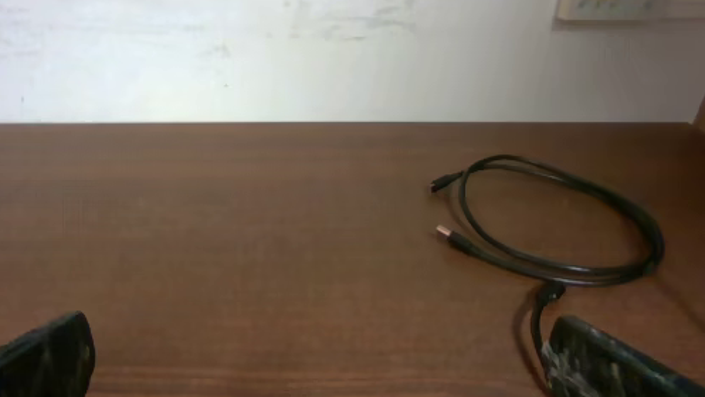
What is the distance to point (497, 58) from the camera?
0.60 m

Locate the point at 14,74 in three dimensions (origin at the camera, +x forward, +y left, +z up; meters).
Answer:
(0.540, 0.424, 0.156)

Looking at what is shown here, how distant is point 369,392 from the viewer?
0.28 metres

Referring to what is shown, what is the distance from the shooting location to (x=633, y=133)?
0.64 meters

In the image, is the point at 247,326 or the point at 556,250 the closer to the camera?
the point at 247,326

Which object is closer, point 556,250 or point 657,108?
point 556,250

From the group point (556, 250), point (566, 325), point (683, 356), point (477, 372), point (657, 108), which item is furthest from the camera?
point (657, 108)

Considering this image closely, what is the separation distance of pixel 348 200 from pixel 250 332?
184 mm

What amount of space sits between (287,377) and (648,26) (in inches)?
24.47

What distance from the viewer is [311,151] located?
54.7cm

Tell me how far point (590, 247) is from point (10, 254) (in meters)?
0.49

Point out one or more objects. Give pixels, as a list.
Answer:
- looped cable [566,224]

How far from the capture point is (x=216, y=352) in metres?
0.30

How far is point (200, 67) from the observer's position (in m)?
0.56

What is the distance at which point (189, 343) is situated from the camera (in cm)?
30.0

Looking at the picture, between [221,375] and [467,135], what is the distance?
43.9cm

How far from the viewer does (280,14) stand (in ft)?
1.78

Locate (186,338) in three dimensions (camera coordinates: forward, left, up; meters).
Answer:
(0.304, 0.111, -0.093)
